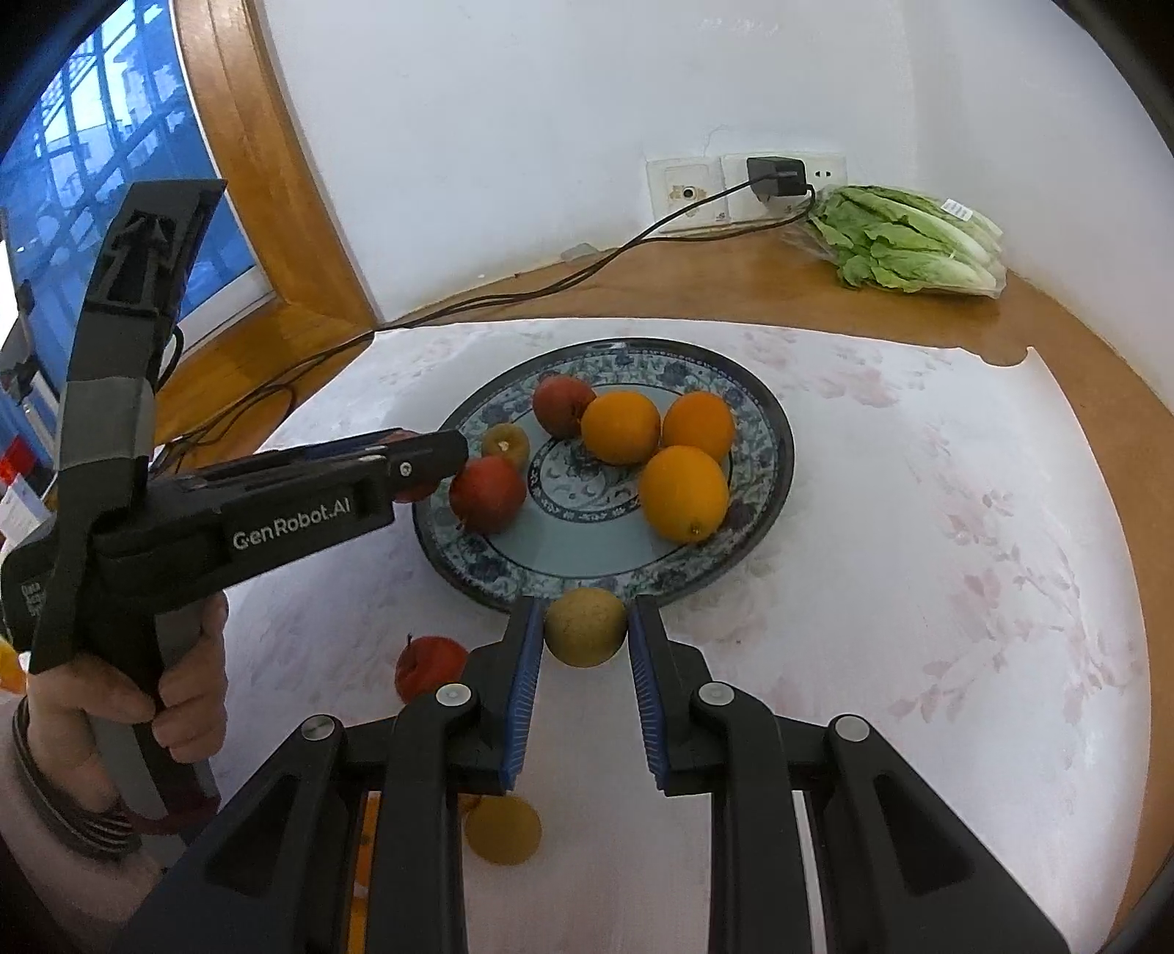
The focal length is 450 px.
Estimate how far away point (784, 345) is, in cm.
26.1
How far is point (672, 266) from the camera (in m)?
0.39
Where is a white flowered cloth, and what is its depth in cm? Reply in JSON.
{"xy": [954, 588], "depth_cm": 13.1}
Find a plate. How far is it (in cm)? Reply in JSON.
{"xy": [771, 469], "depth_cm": 17.7}
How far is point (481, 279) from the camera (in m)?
0.46
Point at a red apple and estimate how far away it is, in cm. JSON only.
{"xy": [489, 492], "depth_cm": 17.9}
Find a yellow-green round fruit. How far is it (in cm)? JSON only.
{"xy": [585, 624], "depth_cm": 11.9}
